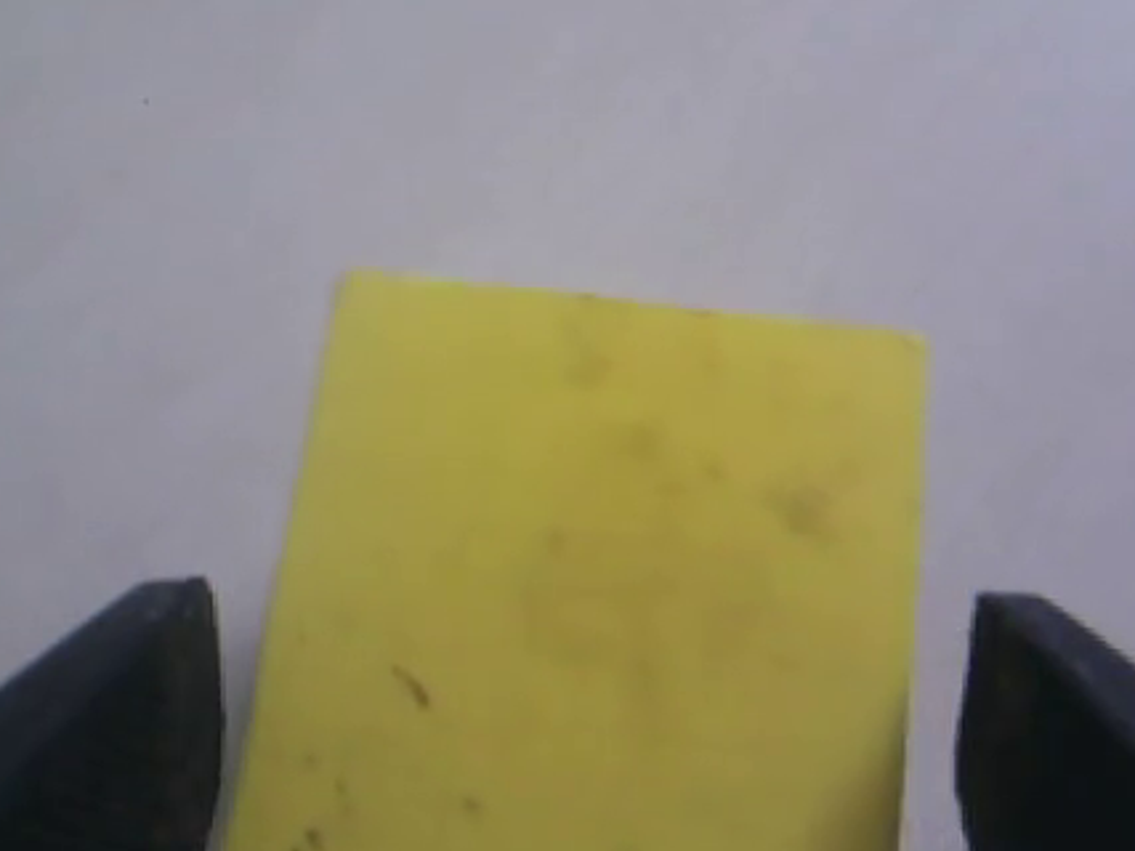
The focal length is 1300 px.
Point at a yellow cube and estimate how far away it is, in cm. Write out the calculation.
Position in the image: (580, 714)
Opposite edges: (279, 584), (908, 672)
Span in the image = √((908 - 279)² + (672 - 584)²) = 635 px
Real span ≈ 5.7 cm
Distance = focal length · real span / span in the image = 1300 · 5.7 / 635 = 11.7 cm
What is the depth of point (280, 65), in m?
0.294
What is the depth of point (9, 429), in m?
0.272
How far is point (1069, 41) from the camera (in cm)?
28.9
